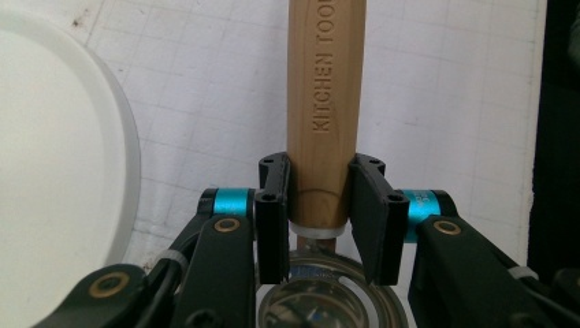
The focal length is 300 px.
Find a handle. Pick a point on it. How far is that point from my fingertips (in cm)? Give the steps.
Where the fingertips would meet: at (317, 180), depth ≈ 11.2 cm
Handle: at (324, 89), depth ≈ 8.8 cm
Ahead = object depth - fingertip depth = 8.8 - 11.2 = -2.4 cm
Right of the fingertips ≈ 0.0 cm
Down from the fingertips ≈ -2.9 cm
Distance = sqrt(ahead^2 + right^2 + down^2) = sqrt((-2.4)^2 + 0.0^2 + (-2.9)^2) = 3.8 cm
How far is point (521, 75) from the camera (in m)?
0.152
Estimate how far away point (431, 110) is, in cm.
14.9
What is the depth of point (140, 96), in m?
0.159
